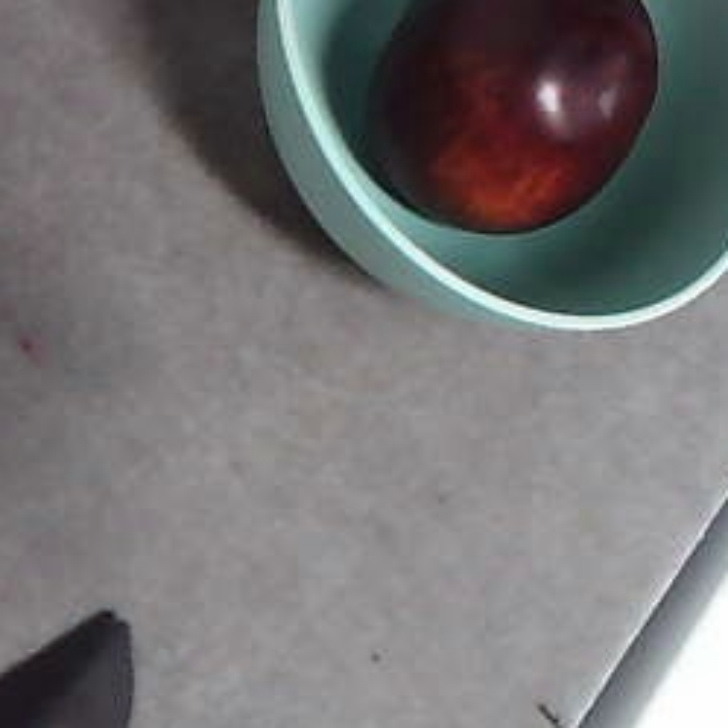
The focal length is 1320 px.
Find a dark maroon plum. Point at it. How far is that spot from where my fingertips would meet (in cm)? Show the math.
Where the fingertips would meet: pixel (518, 642), depth ≈ 12.3 cm
Dark maroon plum: pixel (521, 65), depth ≈ 26.8 cm
Forward = object depth - fingertip depth = 26.8 - 12.3 = 14.5 cm
Right of the fingertips ≈ 0.2 cm
Down from the fingertips ≈ -8.2 cm
Distance = √(forward² + right² + down²) = √(14.5² + 0.2² + (-8.2)²) = 16.7 cm
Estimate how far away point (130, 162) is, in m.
0.282
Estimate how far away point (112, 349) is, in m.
0.272
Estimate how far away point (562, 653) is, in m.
0.310
